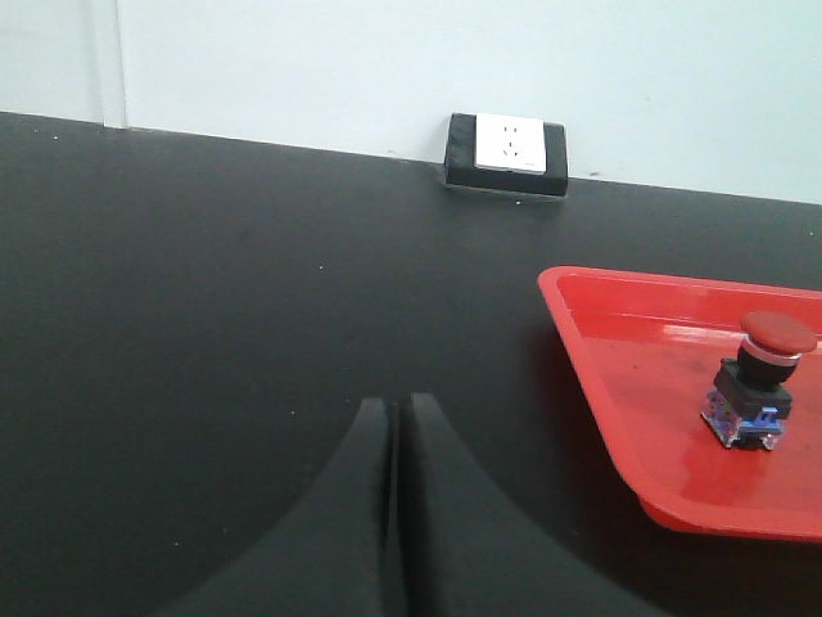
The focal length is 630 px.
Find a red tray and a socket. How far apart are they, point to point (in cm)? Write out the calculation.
Red tray: pixel (646, 337), depth ≈ 48.3 cm
Socket: pixel (509, 140), depth ≈ 78.2 cm
Difference across the image ≈ 22.1 cm
Depth difference = 78.2 − 48.3 = 29.9 cm
Distance = √(difference across the image² + depth difference²) = √(22.1² + 29.9²) = 37.2 cm
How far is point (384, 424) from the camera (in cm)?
10.4
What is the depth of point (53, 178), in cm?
64.9
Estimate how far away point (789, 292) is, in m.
0.518
